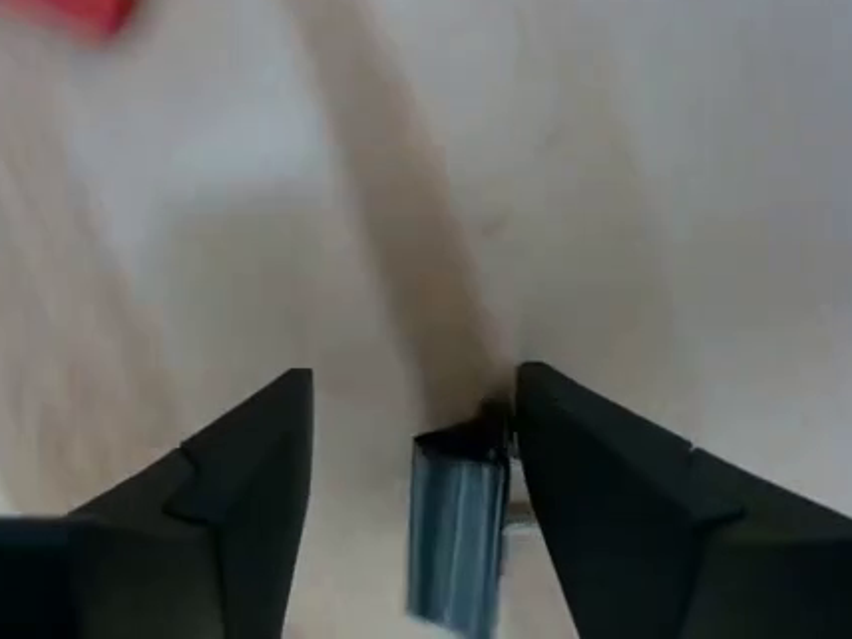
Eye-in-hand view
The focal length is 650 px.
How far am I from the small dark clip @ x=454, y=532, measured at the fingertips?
2.2 cm
